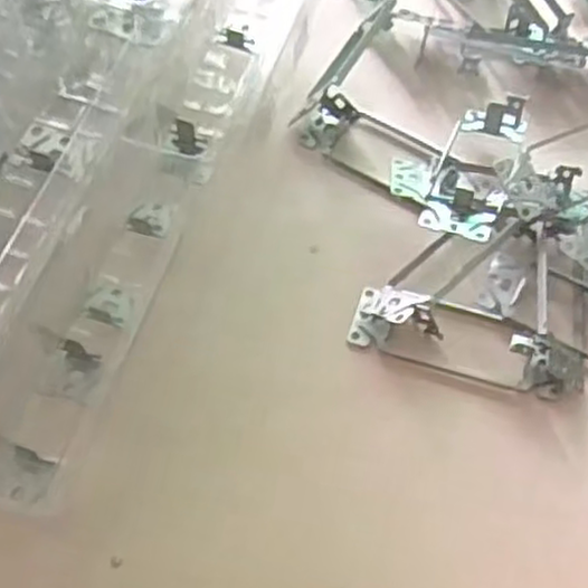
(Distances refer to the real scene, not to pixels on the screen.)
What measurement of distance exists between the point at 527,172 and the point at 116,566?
0.26 m

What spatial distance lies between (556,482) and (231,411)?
15.2 centimetres

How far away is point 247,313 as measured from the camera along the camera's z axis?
388mm

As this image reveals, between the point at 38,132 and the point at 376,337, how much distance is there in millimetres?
173

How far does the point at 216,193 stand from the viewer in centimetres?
41.1

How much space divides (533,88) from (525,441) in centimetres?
21.1

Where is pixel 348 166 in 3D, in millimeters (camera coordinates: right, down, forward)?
(30, -69, 446)

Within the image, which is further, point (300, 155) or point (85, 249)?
point (300, 155)

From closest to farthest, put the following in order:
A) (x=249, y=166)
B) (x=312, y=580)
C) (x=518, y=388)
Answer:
(x=312, y=580) < (x=518, y=388) < (x=249, y=166)

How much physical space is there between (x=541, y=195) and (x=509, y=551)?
17.0 centimetres

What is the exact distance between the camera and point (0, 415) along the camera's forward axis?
1.071 ft

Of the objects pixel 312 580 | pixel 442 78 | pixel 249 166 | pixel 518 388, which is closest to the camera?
pixel 312 580

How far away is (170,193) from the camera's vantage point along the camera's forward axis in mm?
398

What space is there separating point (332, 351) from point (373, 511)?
7.9 cm

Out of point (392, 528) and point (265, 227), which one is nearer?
point (392, 528)

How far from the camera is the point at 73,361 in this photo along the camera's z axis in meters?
0.34

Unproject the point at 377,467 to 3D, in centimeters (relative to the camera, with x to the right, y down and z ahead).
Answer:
(3.8, 7.9, 36.1)

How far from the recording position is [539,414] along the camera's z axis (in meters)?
0.37

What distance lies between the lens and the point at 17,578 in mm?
340

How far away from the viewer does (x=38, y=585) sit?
339mm

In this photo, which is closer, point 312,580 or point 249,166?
point 312,580

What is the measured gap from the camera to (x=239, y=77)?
42.9 cm

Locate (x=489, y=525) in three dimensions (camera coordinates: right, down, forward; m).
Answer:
(0.087, 0.104, 0.349)
